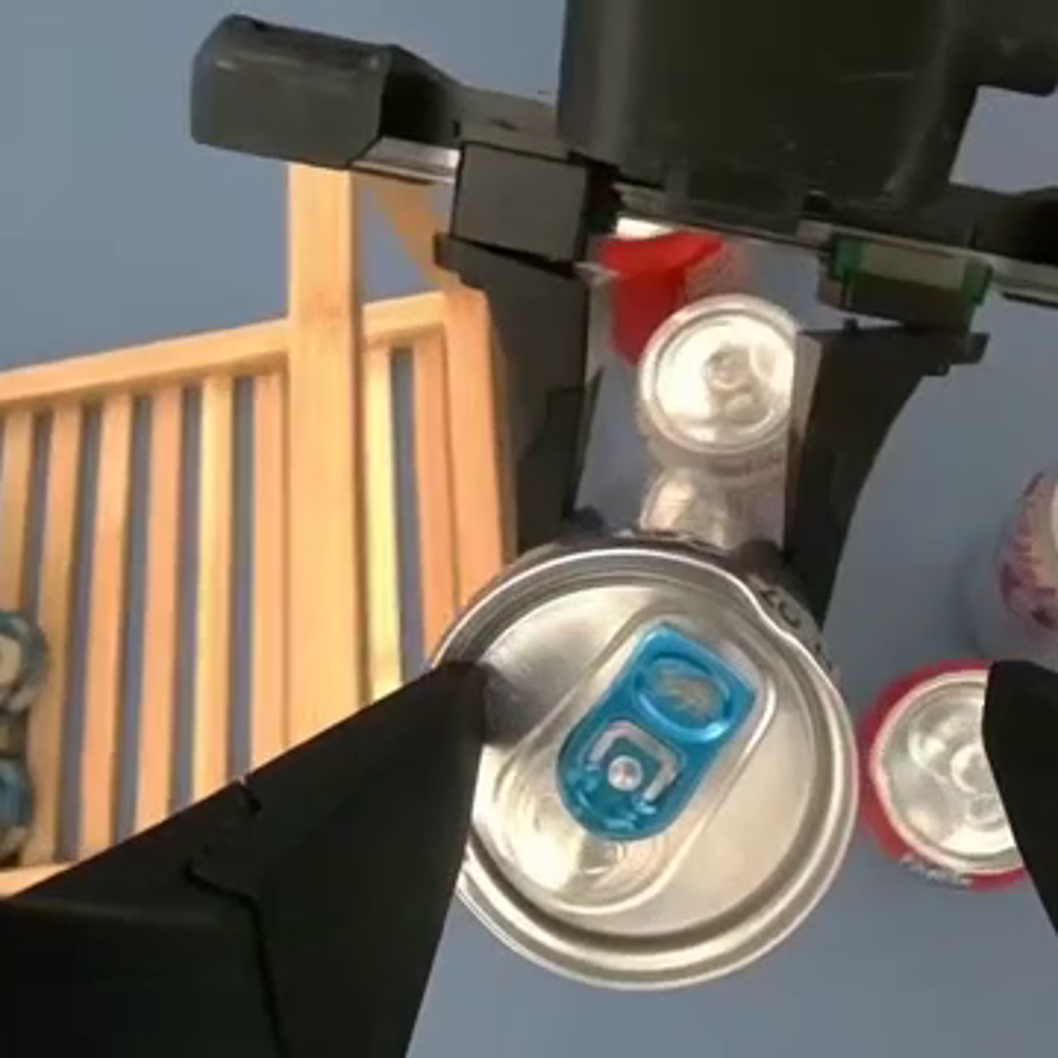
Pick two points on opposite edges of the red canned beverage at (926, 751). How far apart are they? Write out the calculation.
True size ≈ 5.9 cm
Endpoints: (912, 674), (951, 882)
Size in the image = √((951 − 912)² + (882 − 674)²) = 212 px
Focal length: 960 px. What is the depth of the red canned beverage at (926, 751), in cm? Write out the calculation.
Distance from the camera = focal length × true size ÷ size in the image = 960 × 5.9 ÷ 212 = 26.7 cm
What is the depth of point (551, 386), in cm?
19.6
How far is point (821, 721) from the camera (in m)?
0.128
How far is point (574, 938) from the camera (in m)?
0.128
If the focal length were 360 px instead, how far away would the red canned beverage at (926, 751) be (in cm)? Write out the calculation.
Distance from the camera = focal length × true size ÷ size in the image = 360 × 5.9 ÷ 212 = 10.0 cm
